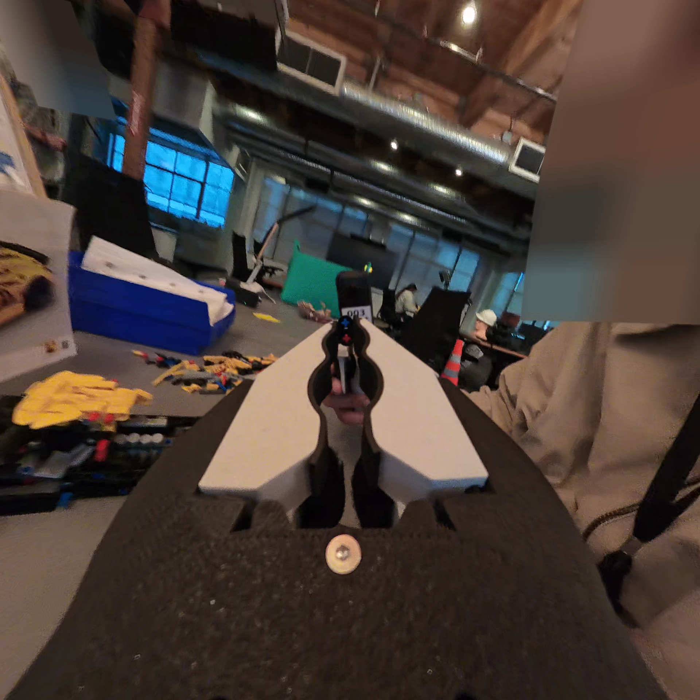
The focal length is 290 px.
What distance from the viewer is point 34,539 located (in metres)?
0.182

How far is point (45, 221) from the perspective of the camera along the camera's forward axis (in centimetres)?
33.0

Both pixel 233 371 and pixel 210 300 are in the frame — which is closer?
pixel 233 371

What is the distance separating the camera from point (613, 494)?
10.71 inches

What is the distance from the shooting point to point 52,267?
35.1cm

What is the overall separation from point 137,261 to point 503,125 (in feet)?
15.707

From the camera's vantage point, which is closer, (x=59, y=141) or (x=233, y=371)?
(x=233, y=371)

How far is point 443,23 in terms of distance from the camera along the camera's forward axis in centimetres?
276.7

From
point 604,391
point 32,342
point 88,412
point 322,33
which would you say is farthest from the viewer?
point 322,33

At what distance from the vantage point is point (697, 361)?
255mm

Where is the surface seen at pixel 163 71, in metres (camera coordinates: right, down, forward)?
(-2.794, -4.177, 4.401)

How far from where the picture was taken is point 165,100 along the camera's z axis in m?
4.490

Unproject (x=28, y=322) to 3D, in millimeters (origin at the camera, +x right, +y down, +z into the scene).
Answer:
(-362, -31, 331)

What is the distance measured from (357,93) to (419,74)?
1.087m

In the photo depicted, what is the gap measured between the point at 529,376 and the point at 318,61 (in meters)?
3.752

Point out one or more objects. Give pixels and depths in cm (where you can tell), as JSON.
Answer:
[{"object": "box", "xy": [30, 284], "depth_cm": 32.7}, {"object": "white label", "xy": [357, 314]}, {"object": "blue bin", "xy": [147, 303], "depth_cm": 47.2}]

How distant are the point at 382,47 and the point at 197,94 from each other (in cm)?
333.0

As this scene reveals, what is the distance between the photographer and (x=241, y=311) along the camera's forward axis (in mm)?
976
